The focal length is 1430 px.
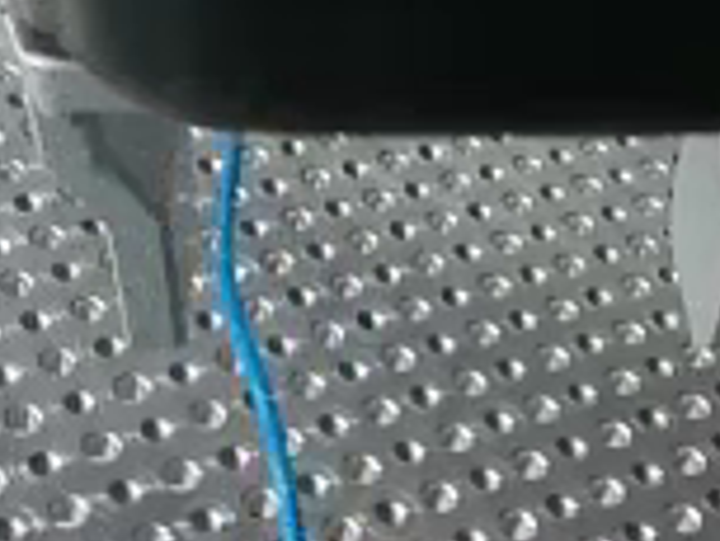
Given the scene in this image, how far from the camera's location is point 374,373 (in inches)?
14.77

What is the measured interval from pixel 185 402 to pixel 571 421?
10.1 cm

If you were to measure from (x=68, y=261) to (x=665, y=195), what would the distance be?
192mm

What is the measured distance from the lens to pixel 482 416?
372 mm

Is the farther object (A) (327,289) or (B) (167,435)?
(A) (327,289)

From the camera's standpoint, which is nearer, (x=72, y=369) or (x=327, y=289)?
(x=72, y=369)

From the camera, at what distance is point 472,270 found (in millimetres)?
411

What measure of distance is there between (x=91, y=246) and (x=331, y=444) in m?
0.088

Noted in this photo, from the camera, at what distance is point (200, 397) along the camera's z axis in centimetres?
35.8

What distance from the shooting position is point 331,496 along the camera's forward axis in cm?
34.4

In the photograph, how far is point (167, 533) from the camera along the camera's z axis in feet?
1.074

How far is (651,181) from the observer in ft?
1.508

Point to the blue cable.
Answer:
[261, 421]

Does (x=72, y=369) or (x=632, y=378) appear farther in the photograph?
(x=632, y=378)

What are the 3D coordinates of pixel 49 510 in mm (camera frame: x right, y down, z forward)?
(-70, 54, 325)

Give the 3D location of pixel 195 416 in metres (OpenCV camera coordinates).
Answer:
(-0.041, 0.036, 0.355)

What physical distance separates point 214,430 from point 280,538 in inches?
1.35

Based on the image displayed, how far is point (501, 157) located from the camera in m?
0.452
